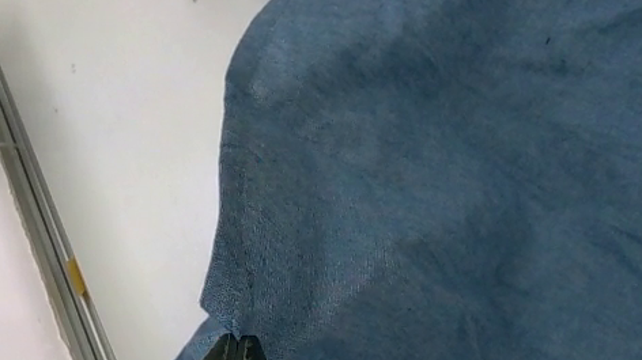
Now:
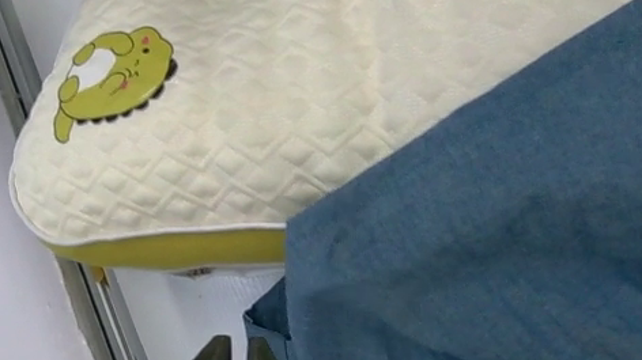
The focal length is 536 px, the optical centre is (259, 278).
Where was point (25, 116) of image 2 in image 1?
[21, 163]
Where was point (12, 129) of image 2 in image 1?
[6, 175]
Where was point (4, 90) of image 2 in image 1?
[3, 142]
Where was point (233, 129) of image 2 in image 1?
moved
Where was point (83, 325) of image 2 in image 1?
[64, 335]
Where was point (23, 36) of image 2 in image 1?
[10, 93]
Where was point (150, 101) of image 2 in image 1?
moved
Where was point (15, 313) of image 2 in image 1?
[17, 331]
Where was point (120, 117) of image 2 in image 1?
moved
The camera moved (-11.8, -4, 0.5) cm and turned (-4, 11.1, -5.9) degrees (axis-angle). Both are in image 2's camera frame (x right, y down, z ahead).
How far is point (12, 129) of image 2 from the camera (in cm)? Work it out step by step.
Same point in image 1: (6, 175)
Lens distortion: small
With the camera's turn undone = (6, 175) rotated by (4, -11.1, 5.9) degrees = (-126, 85)
Disparity in x = -126 - 12 = -138 px
Pixels from centre = -126 - 259 = -385 px
Depth = (focal length * move right - pixels from centre * move ahead) / disparity = (536 * (-11.8) - (-385) * 0.5) / (-138) = (-6324.8 - (-192.5)) / (-138) = -6132.3 / (-138) = 44.4 cm
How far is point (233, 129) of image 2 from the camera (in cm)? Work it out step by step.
Same point in image 1: it moved, so can't triangulate
Estimated depth ~ 20.9 cm
